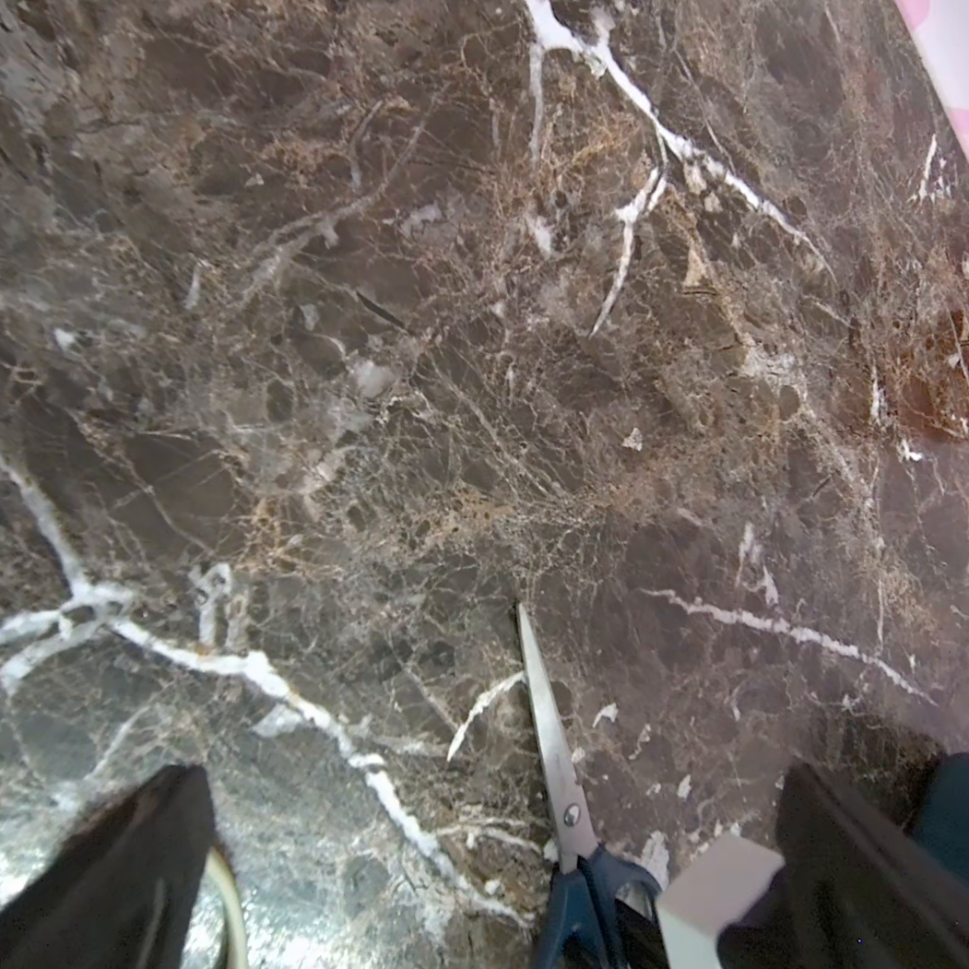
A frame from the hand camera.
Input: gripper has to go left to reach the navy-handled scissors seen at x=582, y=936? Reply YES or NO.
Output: NO.
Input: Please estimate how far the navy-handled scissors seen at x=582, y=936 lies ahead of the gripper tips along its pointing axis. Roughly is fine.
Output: 7 centimetres.
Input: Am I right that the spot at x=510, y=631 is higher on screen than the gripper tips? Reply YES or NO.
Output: YES.
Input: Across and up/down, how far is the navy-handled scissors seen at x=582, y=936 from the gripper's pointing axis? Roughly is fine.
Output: 3 centimetres right, 16 centimetres down.
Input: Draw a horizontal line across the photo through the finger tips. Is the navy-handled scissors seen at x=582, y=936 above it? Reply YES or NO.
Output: NO.
